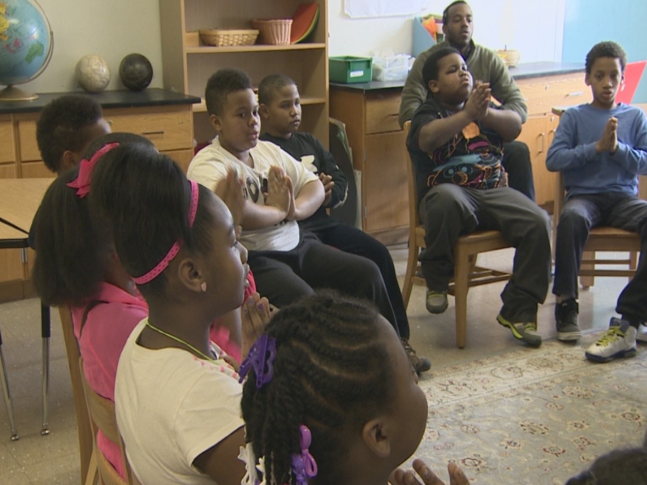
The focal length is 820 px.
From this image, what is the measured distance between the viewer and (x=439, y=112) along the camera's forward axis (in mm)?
3296

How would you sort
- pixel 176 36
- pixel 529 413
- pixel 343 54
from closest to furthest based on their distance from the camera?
pixel 529 413 → pixel 176 36 → pixel 343 54

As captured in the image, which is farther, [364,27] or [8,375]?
[364,27]

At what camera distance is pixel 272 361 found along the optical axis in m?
0.93

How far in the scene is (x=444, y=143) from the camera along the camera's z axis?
3.26 m

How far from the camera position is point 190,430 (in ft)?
3.50

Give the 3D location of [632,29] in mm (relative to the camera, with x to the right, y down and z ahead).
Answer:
(2246, -1552, 6050)

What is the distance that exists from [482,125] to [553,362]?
0.99m

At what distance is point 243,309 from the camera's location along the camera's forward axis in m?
1.59

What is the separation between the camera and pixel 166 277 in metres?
1.22

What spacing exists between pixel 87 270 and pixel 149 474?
47 centimetres

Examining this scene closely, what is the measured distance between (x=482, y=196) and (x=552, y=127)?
1.80 m

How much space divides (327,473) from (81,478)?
137 cm

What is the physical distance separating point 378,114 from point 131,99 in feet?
4.26

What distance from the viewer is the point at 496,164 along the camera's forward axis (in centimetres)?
336

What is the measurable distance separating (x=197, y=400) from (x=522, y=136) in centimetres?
398

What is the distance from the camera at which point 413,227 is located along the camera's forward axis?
3.37m

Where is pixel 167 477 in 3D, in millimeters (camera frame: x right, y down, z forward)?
(-212, 319, 1111)

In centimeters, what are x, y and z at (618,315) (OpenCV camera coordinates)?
(125, 31, 351)

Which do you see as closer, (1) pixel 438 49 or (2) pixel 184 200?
(2) pixel 184 200

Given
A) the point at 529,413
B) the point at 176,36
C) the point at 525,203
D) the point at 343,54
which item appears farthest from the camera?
the point at 343,54

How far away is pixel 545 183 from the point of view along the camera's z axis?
4.95m

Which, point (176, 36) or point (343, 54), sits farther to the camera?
point (343, 54)
